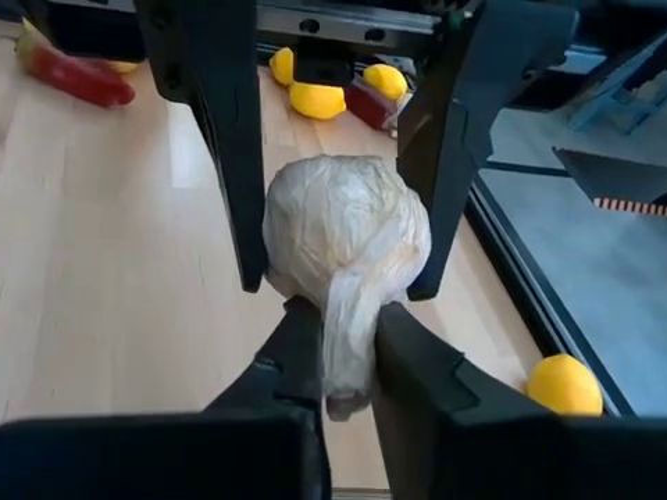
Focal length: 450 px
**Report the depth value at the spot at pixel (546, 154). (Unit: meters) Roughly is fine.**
2.79 meters

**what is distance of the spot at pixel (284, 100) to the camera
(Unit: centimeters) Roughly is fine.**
57 centimeters

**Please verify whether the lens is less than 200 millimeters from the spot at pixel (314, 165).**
Yep

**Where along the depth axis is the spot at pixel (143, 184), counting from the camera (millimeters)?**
404 millimeters

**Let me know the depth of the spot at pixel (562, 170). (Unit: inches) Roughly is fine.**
108 inches

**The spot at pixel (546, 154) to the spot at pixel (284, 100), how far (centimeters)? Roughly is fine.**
261 centimeters

